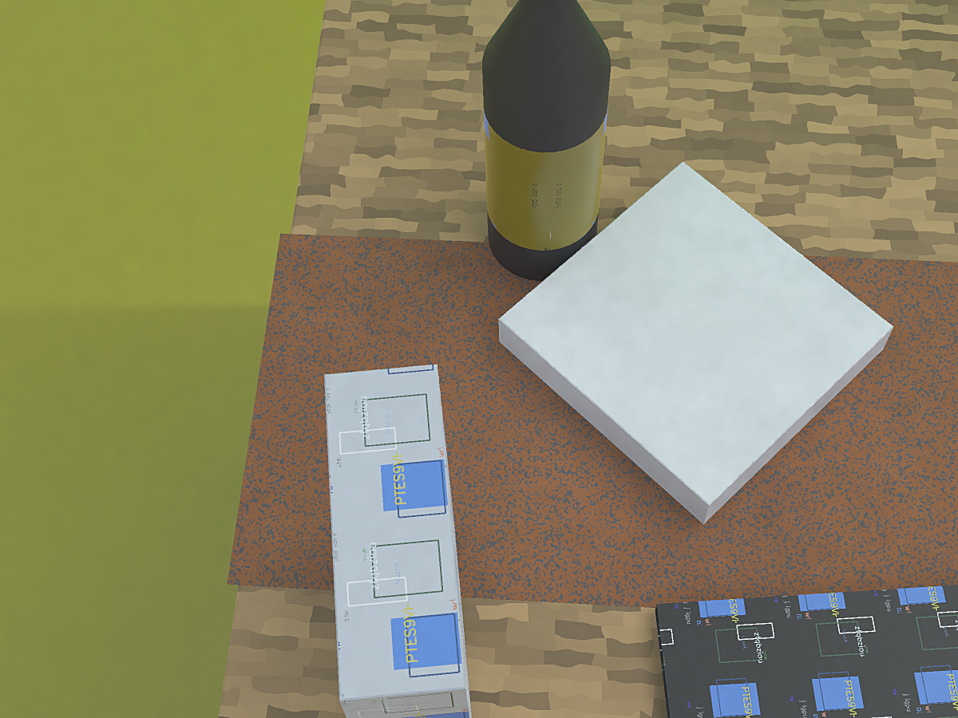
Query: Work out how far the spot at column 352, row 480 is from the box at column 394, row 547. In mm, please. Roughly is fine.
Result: Roughly 40 mm.
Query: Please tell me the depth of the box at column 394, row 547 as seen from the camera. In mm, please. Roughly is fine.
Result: It's roughly 685 mm from the lens.
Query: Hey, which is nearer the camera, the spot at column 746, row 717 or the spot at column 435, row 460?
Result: The spot at column 435, row 460 is closer to the camera.
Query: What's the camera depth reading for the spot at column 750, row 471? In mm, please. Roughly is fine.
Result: I'd say 923 mm.
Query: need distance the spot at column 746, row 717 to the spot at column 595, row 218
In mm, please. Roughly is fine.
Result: Somewhere around 339 mm.
